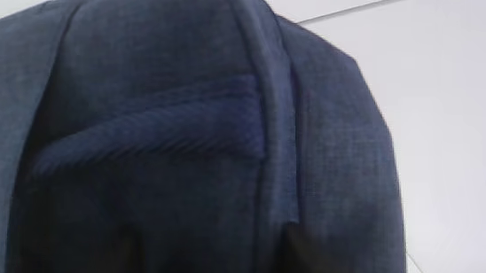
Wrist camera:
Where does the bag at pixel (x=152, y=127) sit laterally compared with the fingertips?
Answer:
Best guess: 1.5 cm to the left.
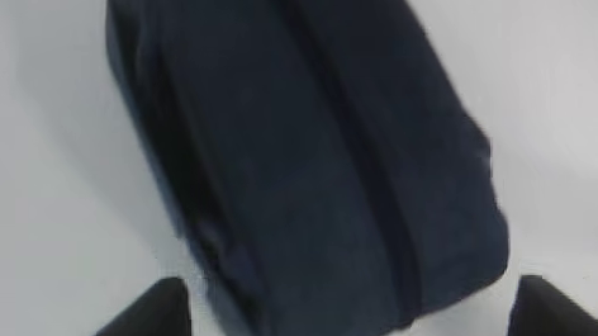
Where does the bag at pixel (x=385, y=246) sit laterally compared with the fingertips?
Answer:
Best guess: 1.5 cm to the right.
